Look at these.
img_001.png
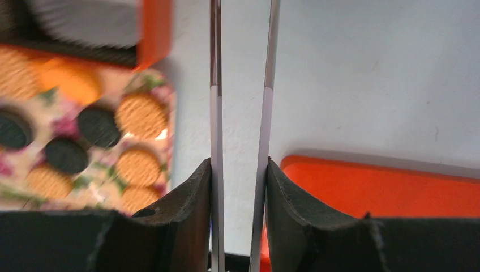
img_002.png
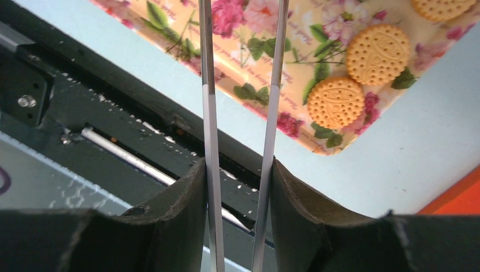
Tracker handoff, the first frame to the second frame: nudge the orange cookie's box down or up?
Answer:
Up
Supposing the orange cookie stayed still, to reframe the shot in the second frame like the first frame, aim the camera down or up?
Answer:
Up
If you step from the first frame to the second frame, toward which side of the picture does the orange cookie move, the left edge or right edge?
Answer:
Right edge
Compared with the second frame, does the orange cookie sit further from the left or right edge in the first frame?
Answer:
Right
